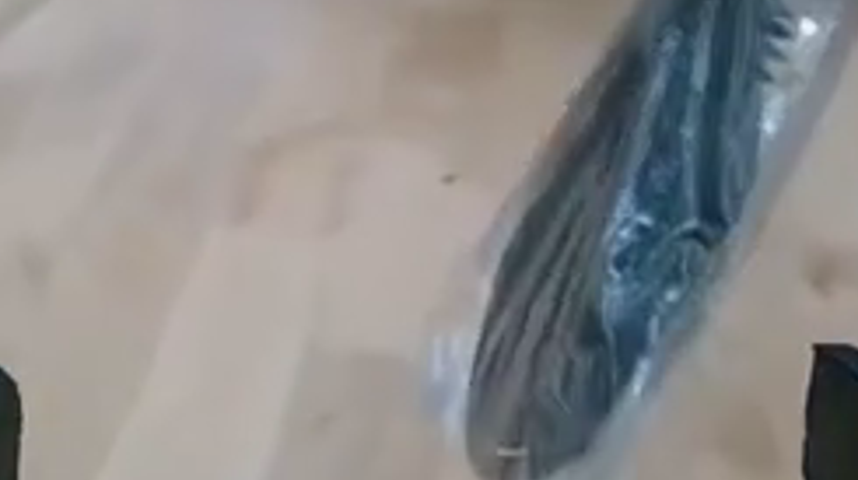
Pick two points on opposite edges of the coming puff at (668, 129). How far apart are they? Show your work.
Real size ≈ 2.9 cm
Edges: (587, 84), (773, 188)
Size in the image = √((773 − 587)² + (188 − 84)²) = 213 px
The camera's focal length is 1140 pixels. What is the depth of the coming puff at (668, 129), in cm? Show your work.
Depth = focal length × real size ÷ size in the image = 1140 × 2.9 ÷ 213 = 15.5 cm
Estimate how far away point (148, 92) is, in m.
0.467
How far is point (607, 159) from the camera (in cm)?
15.7
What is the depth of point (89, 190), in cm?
41.9
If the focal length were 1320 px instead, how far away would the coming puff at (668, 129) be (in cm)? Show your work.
Depth = focal length × real size ÷ size in the image = 1320 × 2.9 ÷ 213 = 18.0 cm
